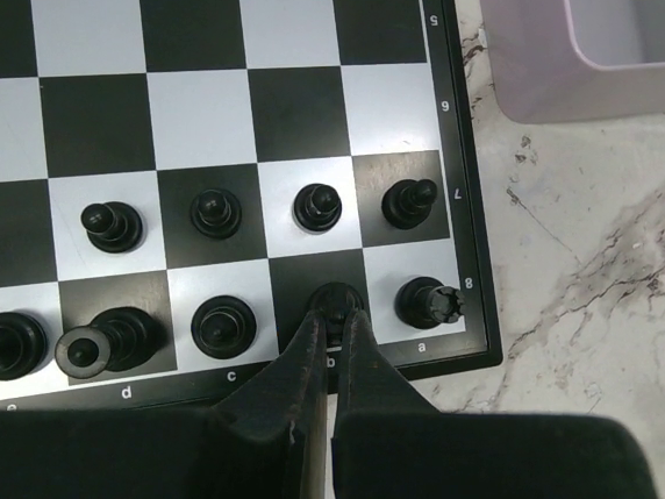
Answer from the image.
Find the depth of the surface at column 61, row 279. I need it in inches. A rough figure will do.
Roughly 6 inches.
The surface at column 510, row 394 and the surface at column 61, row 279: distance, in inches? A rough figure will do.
~6 inches
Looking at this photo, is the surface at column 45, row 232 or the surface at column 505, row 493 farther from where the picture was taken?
That would be the surface at column 45, row 232.
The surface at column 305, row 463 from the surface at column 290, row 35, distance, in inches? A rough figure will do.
Looks like 6 inches.
